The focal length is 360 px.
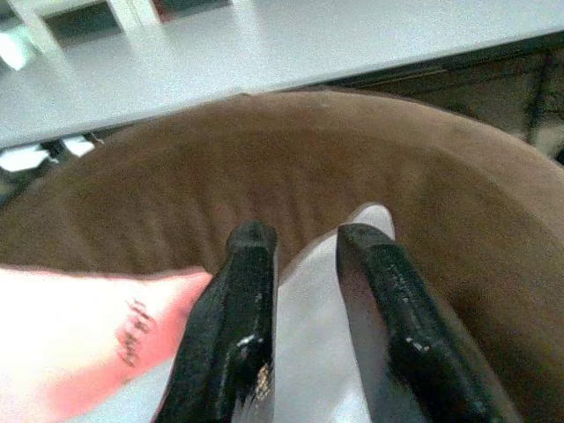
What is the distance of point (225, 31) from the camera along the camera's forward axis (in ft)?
2.835

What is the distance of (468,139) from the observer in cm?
39.5

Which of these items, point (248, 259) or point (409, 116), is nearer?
point (248, 259)

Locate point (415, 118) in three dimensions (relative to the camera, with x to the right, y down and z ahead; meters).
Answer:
(0.158, -0.108, 0.426)

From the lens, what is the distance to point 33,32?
109.4cm

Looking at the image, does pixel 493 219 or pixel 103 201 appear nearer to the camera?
pixel 493 219

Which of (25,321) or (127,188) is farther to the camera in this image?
(127,188)

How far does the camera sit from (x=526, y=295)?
0.304m

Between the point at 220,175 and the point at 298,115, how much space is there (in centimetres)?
12.4

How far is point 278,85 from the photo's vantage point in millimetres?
563

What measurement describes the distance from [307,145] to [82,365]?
0.326 metres

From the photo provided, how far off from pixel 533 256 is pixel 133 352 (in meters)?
0.378

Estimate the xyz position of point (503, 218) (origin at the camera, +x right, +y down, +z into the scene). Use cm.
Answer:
(20.7, 0.9, 33.4)

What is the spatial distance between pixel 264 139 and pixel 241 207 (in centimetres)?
8.9

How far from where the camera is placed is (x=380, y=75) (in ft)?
1.783

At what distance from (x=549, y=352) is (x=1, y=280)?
546 mm

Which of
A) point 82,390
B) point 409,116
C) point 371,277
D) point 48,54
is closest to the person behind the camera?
point 371,277

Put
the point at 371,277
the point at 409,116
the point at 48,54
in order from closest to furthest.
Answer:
the point at 371,277, the point at 409,116, the point at 48,54

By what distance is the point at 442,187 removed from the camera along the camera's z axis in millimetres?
368

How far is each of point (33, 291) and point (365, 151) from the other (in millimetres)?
394

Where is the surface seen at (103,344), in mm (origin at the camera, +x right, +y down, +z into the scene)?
(-174, 131, 346)

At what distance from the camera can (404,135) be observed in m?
0.412

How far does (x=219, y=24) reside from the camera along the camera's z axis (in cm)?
92.1
